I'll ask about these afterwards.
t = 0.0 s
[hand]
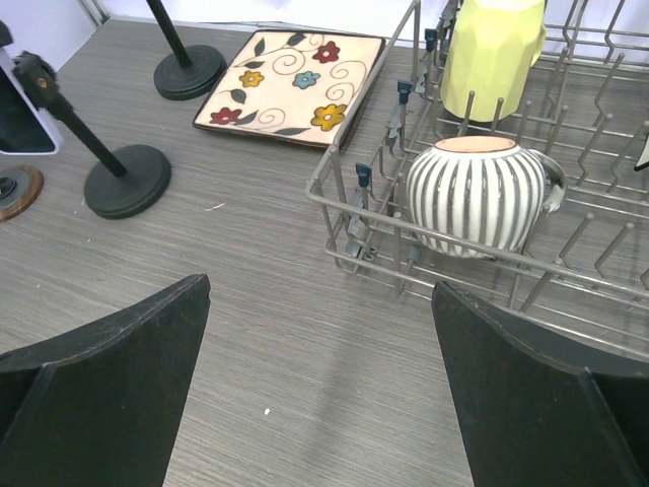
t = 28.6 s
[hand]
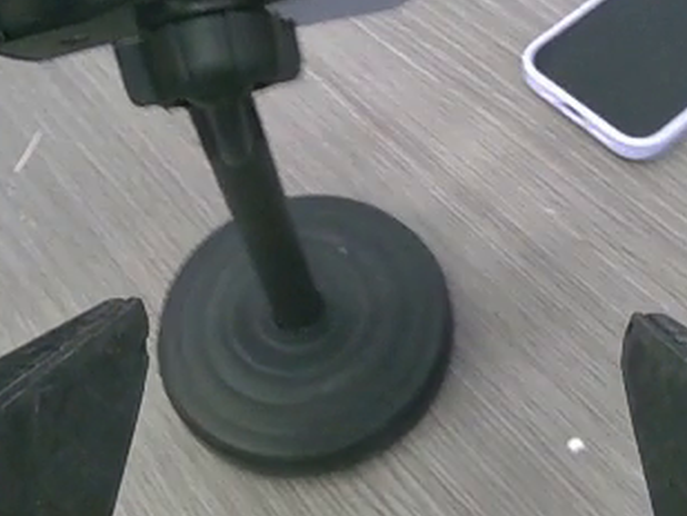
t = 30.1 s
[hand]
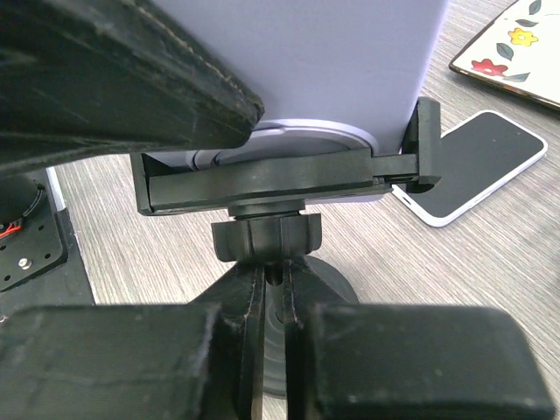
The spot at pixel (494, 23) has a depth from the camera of 42.2 cm.
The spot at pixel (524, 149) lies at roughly 32.5 cm from the camera.
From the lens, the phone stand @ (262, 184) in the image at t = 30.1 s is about 9.3 cm away.
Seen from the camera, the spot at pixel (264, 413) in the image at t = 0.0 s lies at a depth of 34.4 cm.
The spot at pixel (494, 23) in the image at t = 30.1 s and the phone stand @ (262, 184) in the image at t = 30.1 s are 48.2 cm apart.
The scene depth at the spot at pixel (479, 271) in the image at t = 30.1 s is 27.8 cm.
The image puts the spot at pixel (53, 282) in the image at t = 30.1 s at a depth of 32.7 cm.
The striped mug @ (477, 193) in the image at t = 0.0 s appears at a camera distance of 26.7 cm.
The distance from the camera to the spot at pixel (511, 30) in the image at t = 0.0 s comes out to 34.0 cm.
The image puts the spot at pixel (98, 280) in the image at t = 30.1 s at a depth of 32.3 cm.
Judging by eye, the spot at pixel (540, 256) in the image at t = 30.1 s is 27.8 cm from the camera.
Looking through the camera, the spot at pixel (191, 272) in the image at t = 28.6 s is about 34.6 cm away.
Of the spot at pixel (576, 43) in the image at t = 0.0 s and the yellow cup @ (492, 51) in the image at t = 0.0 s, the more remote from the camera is the spot at pixel (576, 43) in the image at t = 0.0 s.
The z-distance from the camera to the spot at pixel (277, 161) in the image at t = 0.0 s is 48.9 cm.
